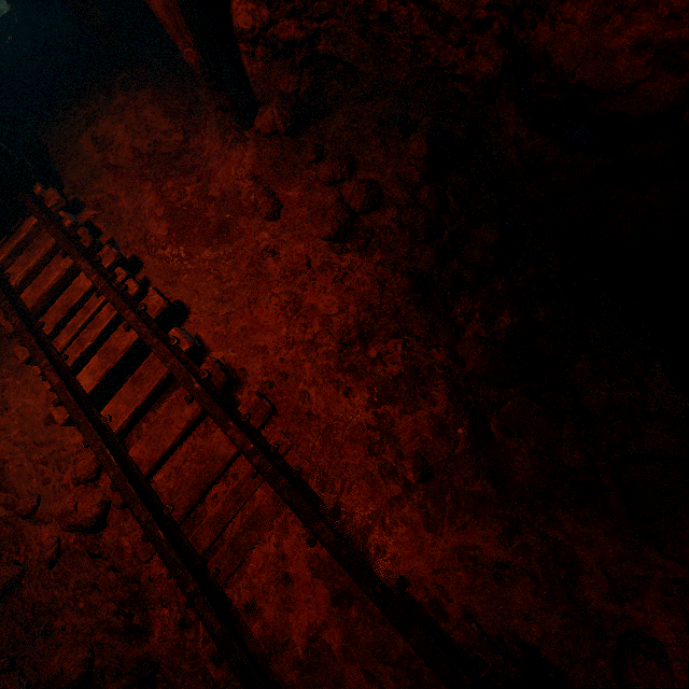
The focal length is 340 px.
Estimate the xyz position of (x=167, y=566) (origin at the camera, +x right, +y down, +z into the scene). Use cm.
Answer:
(-97, 122, 189)

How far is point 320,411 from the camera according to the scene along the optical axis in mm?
2035

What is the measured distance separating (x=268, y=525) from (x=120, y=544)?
1066 mm

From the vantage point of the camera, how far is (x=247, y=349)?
96.3 inches

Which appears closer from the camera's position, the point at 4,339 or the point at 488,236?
the point at 488,236

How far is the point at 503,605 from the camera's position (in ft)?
5.27

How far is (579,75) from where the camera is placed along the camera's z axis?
5.08 feet

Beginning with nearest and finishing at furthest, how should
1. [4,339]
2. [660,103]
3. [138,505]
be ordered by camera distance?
1. [660,103]
2. [138,505]
3. [4,339]

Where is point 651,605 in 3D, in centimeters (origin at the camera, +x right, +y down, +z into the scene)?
(141, 119, 158)

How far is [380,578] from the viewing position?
1.66 m

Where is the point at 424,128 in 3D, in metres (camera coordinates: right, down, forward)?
(0.52, -1.39, 2.22)

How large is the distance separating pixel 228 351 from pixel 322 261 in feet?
3.09

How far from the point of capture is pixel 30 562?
8.11 feet

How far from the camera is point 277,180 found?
9.23 ft

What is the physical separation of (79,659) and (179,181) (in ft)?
11.8

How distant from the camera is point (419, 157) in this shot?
7.27 feet

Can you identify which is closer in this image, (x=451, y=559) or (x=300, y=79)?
(x=451, y=559)

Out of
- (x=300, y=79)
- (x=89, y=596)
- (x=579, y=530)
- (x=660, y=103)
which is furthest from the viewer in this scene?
(x=300, y=79)

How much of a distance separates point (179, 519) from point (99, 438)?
30.9 inches

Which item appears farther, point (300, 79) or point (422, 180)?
point (300, 79)

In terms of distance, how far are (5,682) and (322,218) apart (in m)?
3.71

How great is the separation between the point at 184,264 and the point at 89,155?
2198 millimetres

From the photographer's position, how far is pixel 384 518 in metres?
1.74
